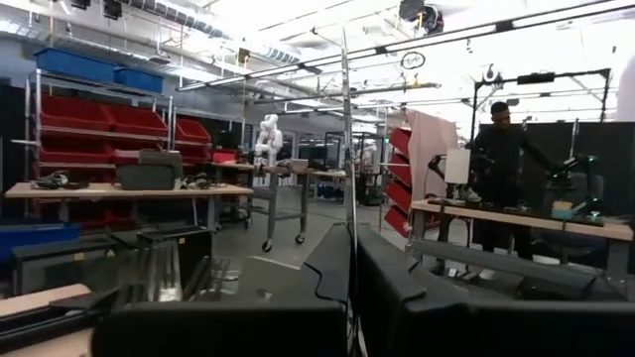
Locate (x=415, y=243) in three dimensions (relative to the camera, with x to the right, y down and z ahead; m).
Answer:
(0.733, 0.487, 2.477)

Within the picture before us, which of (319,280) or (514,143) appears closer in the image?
(319,280)

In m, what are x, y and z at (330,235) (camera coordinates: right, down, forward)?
(0.003, 0.016, 0.094)

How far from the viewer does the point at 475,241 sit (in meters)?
2.77

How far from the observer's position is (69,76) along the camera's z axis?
3.03 metres

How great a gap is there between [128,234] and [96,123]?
3.939 ft

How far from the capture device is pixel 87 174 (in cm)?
308.5

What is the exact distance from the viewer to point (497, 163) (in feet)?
8.53

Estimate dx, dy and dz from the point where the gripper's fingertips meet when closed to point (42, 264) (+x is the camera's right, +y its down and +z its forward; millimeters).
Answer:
(-1493, 430, 1591)

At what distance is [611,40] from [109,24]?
583.5 cm

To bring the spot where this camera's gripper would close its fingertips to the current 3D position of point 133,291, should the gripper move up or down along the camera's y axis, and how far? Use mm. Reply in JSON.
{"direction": "down", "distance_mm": 157}

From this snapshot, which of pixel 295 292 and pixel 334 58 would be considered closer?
pixel 295 292

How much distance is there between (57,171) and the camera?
2.94 metres

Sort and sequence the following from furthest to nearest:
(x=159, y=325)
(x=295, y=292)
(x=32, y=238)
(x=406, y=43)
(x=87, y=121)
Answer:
1. (x=406, y=43)
2. (x=87, y=121)
3. (x=32, y=238)
4. (x=295, y=292)
5. (x=159, y=325)

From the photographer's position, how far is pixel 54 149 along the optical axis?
3.02 meters

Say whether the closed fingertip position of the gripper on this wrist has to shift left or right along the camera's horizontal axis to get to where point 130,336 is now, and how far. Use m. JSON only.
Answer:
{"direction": "left", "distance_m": 0.032}

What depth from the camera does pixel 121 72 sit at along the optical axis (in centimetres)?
326.6

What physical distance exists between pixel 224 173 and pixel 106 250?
84.54 inches

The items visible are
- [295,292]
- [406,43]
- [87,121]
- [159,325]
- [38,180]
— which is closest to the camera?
[159,325]

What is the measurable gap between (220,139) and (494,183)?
11.982 ft

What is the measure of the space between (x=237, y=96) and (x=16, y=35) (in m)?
2.72

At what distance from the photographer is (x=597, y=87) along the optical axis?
10.593 feet

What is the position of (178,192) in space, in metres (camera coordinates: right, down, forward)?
(-1.212, 0.108, 2.744)

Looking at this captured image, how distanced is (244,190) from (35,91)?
6.990 feet

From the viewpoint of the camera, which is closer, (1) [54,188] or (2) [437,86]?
(1) [54,188]

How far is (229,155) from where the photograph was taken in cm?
428.5

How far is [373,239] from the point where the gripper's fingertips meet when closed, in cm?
1.8
